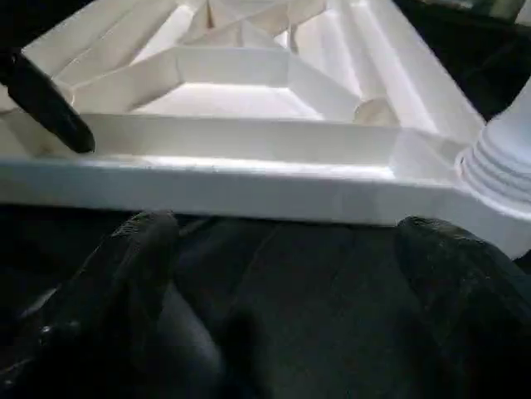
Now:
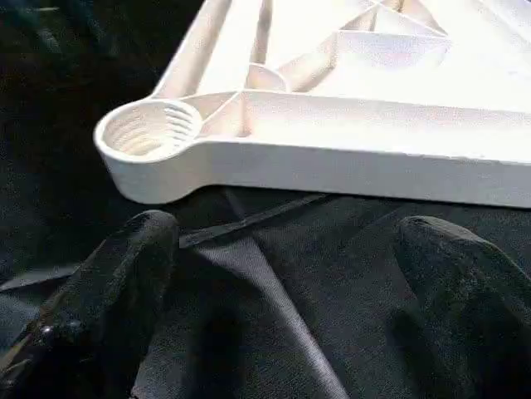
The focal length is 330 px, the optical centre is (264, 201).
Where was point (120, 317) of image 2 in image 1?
on the gripper
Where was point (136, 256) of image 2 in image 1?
on the gripper
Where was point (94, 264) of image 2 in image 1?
on the gripper
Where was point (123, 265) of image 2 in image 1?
on the gripper
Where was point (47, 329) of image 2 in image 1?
on the gripper
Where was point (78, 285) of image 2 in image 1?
on the gripper
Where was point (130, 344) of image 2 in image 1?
on the gripper
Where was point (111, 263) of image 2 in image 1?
on the gripper
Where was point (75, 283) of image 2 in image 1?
on the gripper
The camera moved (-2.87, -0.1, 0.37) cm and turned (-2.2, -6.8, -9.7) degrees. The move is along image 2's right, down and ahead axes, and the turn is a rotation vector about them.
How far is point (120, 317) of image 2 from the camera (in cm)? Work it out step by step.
In image 1: it moves with the camera, so can't triangulate
Estimated depth ≈ 6.5 cm
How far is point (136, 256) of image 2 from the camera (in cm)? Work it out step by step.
In image 1: it moves with the camera, so can't triangulate
Estimated depth ≈ 7.2 cm
